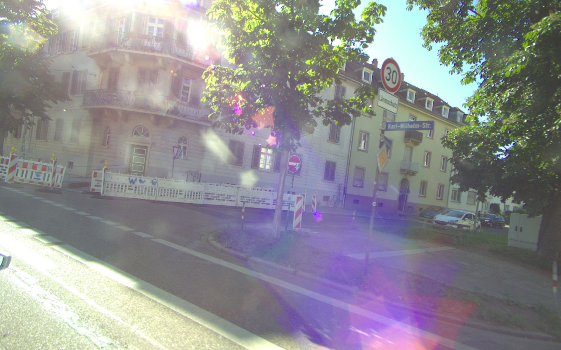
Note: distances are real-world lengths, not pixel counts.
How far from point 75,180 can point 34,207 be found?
10.4 metres

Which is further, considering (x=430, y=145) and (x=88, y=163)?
(x=430, y=145)

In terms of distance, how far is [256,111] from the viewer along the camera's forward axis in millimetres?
7121

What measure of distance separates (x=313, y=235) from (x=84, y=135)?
59.4 ft

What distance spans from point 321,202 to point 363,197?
5150 millimetres

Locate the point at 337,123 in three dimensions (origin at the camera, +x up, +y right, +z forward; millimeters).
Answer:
(1390, 1351, 7013)

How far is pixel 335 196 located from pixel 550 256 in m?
17.0

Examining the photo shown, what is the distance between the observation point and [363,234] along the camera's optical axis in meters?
11.4

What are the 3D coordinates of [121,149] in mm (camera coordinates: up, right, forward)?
(2001, -9911, 17887)

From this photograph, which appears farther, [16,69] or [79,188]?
[16,69]

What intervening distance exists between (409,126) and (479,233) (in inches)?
581

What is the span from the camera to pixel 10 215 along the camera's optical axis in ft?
21.3

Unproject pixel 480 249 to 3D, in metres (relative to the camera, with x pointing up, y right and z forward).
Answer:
(-2.27, 7.03, 10.18)

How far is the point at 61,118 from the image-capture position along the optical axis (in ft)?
70.5

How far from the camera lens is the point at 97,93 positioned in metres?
19.1

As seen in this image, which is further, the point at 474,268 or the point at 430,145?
the point at 430,145

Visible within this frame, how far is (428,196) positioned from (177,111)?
28.8 metres

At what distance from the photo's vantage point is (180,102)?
1833cm

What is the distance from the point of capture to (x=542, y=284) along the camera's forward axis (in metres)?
7.15

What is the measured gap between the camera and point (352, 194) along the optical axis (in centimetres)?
2696

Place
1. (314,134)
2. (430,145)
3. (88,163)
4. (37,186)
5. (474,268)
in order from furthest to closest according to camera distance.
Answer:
(430,145), (88,163), (37,186), (474,268), (314,134)

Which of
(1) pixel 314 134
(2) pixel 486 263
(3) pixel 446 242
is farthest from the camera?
(3) pixel 446 242

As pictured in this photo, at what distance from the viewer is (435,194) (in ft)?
112
